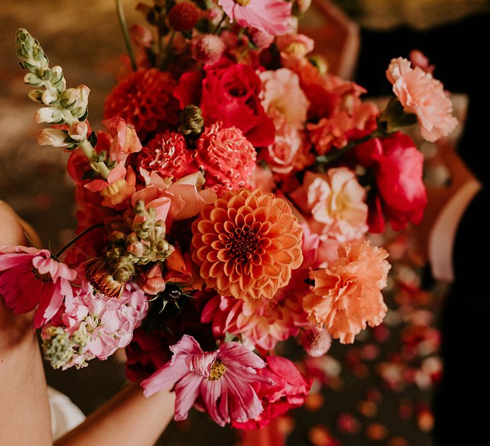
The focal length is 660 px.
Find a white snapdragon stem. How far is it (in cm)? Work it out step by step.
Pixel: (57, 102)
Edge pixels: (18, 30), (103, 178)
Size in the image = √((103 − 18)² + (178 − 30)²) = 171 px
True size ≈ 11.0 cm
Distance = focal length × true size / size in the image = 660 × 11.0 / 171 = 42.5 cm
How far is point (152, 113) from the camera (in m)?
0.531
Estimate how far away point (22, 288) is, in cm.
45.1
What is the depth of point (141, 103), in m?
0.524
